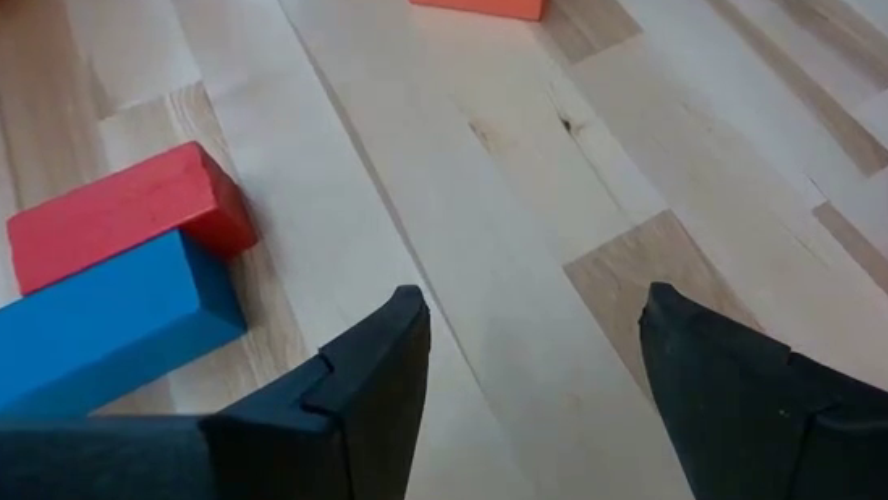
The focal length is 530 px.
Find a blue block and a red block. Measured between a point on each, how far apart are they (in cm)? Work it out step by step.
Blue block: pixel (80, 343), depth ≈ 14.3 cm
Red block: pixel (177, 191), depth ≈ 16.3 cm
Difference in the image plane ≈ 4.6 cm
Depth difference = 16.3 - 14.3 = 2.0 cm
Distance = √(difference in the image plane² + depth difference²) = √(4.6² + 2.0²) = 5.0 cm
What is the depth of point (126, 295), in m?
0.148
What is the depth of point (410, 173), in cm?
19.7
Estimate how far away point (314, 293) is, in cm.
17.8
